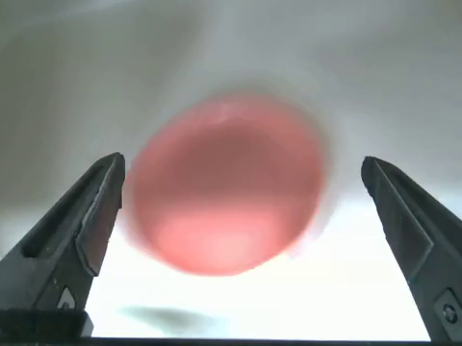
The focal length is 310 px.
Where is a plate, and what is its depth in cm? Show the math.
Pixel: (228, 183)
Opposite edges: (156, 256), (298, 114)
Size in the image = sqrt((298 - 156)^2 + (256 - 114)^2) = 201 px
Physical size ≈ 19.3 cm
Depth = focal length * physical size / size in the image = 310 * 19.3 / 201 = 29.8 cm
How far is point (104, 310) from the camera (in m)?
0.27
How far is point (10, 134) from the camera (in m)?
0.45
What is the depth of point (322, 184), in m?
0.26
